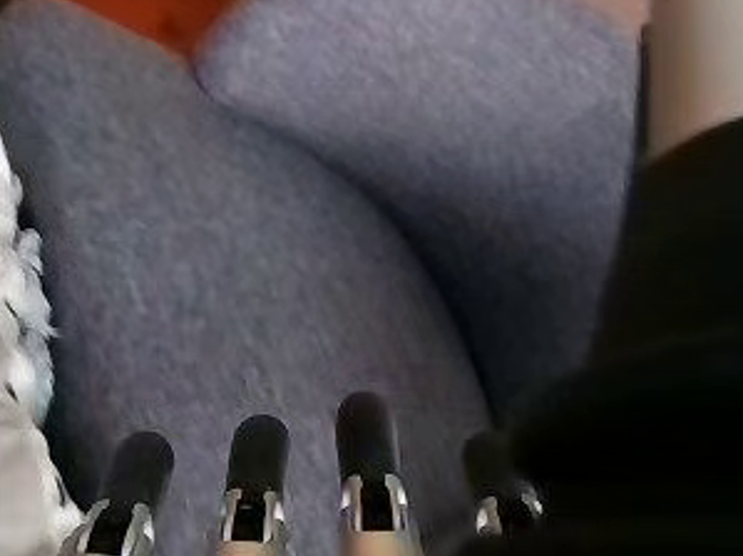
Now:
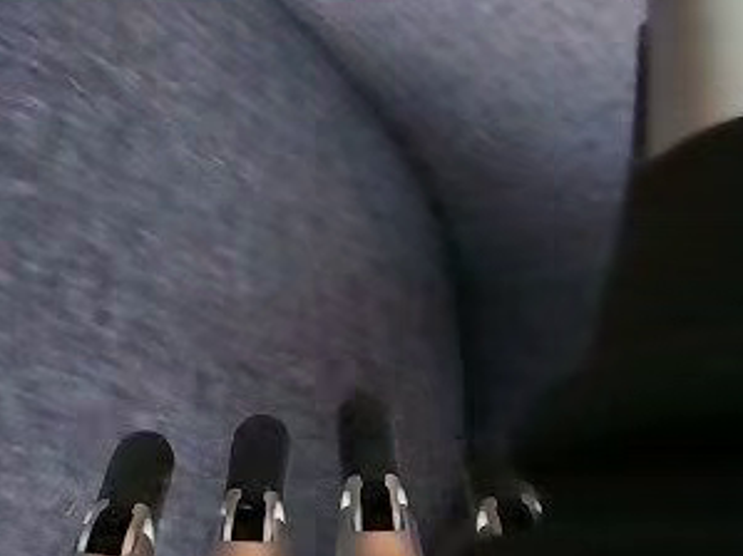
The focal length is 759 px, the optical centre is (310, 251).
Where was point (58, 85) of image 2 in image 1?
[187, 249]
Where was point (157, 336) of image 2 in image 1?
[299, 393]
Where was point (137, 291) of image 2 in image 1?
[279, 368]
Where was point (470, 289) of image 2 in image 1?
[451, 290]
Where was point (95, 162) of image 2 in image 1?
[225, 292]
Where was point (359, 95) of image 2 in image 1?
[333, 174]
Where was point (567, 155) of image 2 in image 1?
[494, 174]
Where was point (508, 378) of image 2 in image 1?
[500, 349]
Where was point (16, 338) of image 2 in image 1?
[235, 420]
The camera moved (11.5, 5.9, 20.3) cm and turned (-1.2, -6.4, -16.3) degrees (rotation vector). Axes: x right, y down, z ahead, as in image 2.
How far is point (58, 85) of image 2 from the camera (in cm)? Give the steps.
Same point in image 1: (187, 249)
Lens distortion: small
Without the rotation = (187, 249) rotated by (1.2, 6.4, 16.3) degrees = (279, 211)
Shift in x = 279 - 58 = 221 px
Pixels from centre = 279 - 310 = -31 px
Depth = (focal length * move right - pixels from centre * move ahead) / shift = (759 * 11.5 - (-31) * 20.3) / 221 = (8728.5 - (-629.3)) / 221 = 9357.8 / 221 = 42.3 cm
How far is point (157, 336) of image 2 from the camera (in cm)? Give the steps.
Same point in image 1: (299, 393)
Lens distortion: small
Without the rotation = (299, 393) rotated by (1.2, 6.4, 16.3) degrees = (346, 380)
Shift in x = 346 - 157 = 189 px
Pixels from centre = 346 - 310 = 36 px
Depth = (focal length * move right - pixels from centre * move ahead) / shift = (759 * 11.5 - 36 * 20.3) / 189 = (8728.5 - 730.8) / 189 = 7997.7 / 189 = 42.3 cm
